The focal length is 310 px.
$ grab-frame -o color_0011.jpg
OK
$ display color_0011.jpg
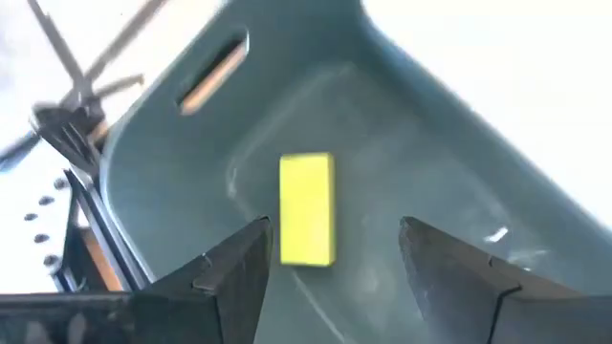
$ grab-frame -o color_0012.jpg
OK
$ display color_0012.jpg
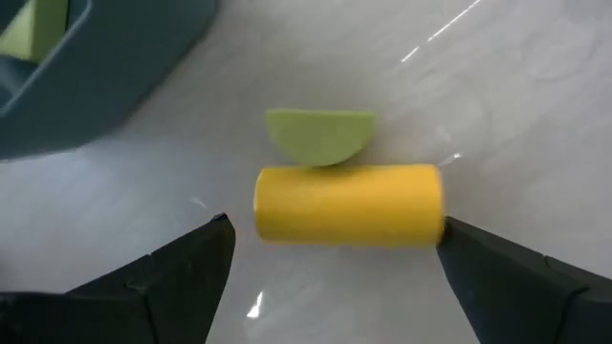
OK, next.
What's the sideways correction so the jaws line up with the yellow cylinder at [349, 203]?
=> Right 0.004 metres
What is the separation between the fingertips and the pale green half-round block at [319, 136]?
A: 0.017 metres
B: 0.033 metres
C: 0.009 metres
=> B
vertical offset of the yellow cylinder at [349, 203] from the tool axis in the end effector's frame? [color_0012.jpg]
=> Up 0.010 metres
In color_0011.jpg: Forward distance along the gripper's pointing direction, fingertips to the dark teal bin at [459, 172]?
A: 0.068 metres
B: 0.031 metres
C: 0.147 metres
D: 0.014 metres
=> A
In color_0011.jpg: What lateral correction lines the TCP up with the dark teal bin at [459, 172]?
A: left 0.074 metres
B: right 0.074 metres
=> B
